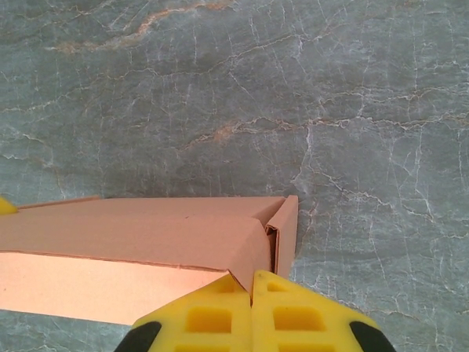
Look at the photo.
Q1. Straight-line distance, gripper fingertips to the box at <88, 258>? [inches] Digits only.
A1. 2.5

